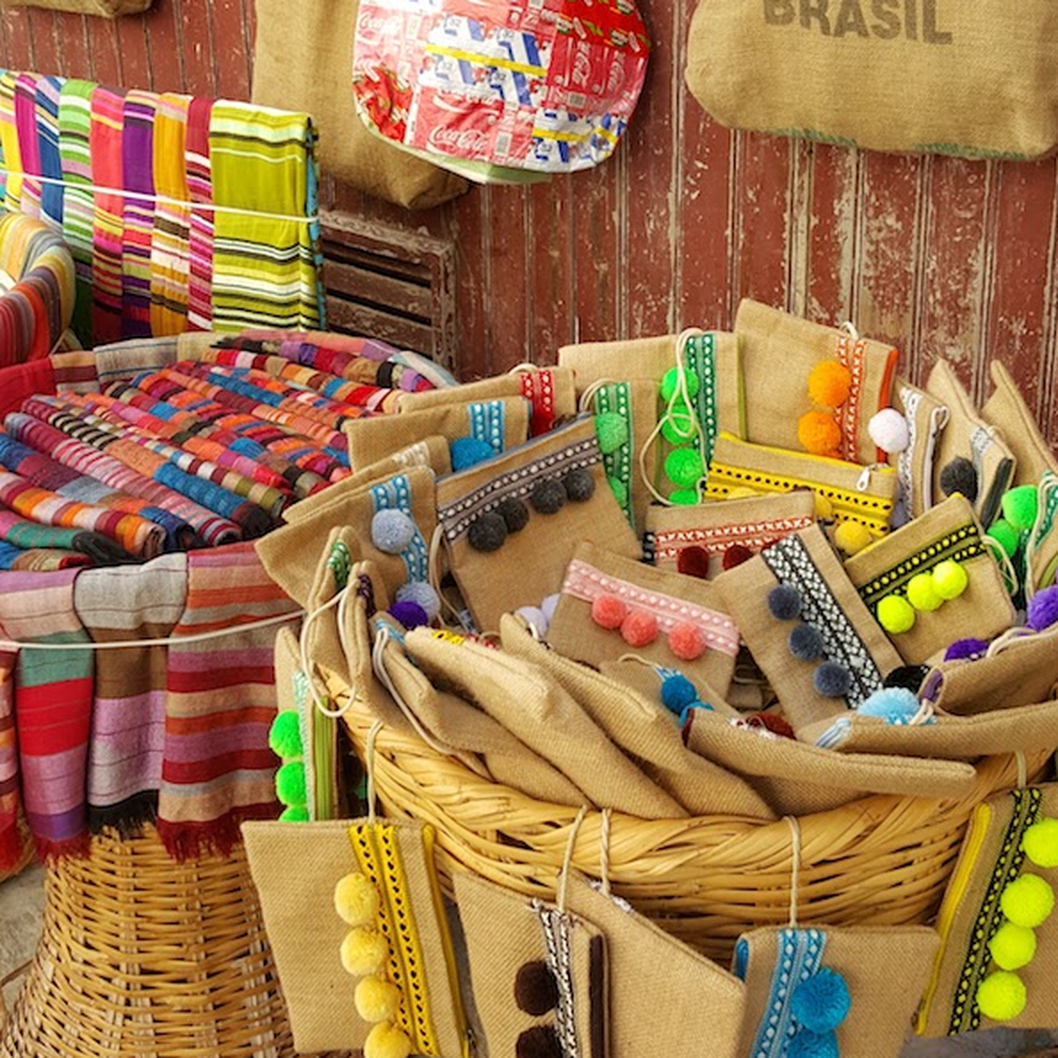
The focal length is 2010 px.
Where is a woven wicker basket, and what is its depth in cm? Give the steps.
Position in the image: (693, 854)
Edge pixels: (380, 804), (950, 866)
Size in the image = sqrt((950 - 380)^2 + (866 - 804)^2) = 573 px
Real size: about 39.2 cm
Depth = focal length * real size / size in the image = 2010 * 39.2 / 573 = 137.5 cm
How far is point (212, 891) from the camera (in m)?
1.843
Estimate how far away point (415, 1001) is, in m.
1.510
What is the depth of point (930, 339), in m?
2.171
